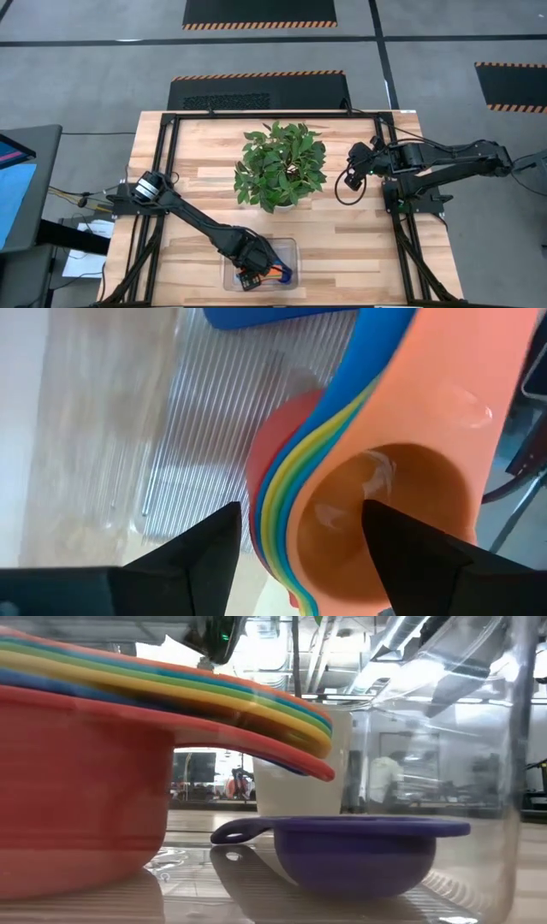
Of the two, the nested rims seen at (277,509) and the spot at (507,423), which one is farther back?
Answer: The spot at (507,423) is more distant.
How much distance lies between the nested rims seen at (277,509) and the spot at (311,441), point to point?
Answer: About 0.022 metres apart.
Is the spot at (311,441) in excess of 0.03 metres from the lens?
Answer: yes
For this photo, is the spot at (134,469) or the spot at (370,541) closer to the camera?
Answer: The spot at (370,541) is closest.
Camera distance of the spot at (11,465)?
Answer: 0.127 metres.
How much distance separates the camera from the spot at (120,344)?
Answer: Estimated at 0.122 metres.
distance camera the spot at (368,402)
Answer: About 0.069 metres from the camera.
